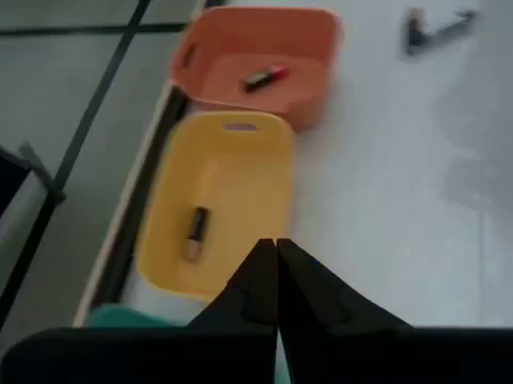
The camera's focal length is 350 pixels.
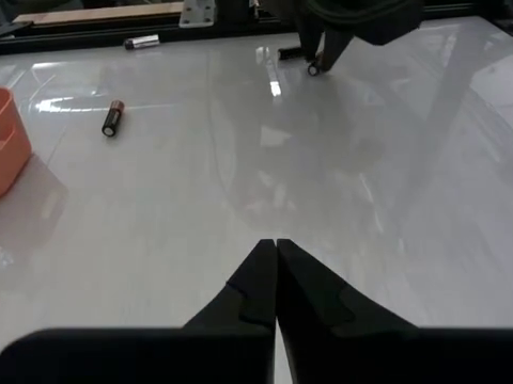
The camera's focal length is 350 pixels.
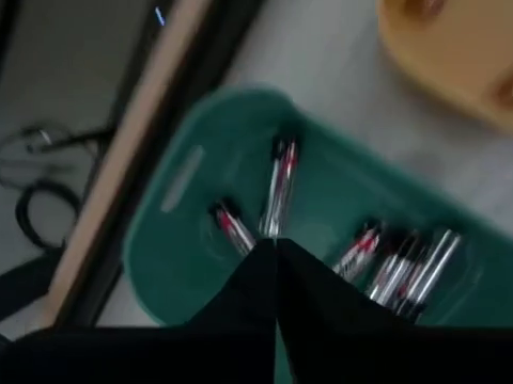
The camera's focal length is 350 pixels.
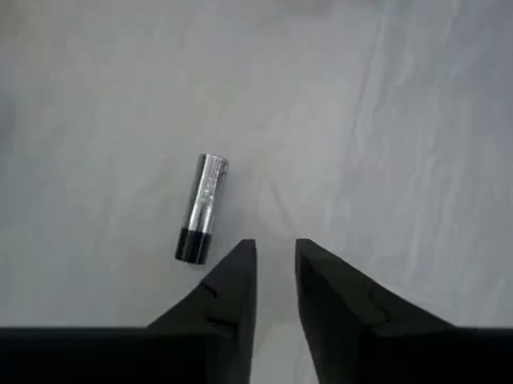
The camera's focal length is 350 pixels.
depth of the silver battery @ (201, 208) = 5.9 in.
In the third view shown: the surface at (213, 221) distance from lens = 6.7 in.
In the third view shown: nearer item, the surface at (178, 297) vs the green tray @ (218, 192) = The surface at (178, 297).
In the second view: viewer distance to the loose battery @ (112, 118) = 13.4 in.
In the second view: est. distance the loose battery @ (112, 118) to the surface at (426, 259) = 12.0 in.
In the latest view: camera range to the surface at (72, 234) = 6.0 in.
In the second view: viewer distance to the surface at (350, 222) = 10.2 in.
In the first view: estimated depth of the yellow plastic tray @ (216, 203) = 12.8 in.
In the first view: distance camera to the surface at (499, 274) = 10.1 in.
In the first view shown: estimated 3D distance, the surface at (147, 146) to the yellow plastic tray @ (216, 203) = 4.0 in.
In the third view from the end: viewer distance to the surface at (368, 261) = 9.2 in.
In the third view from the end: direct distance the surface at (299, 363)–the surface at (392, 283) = 6.5 in.
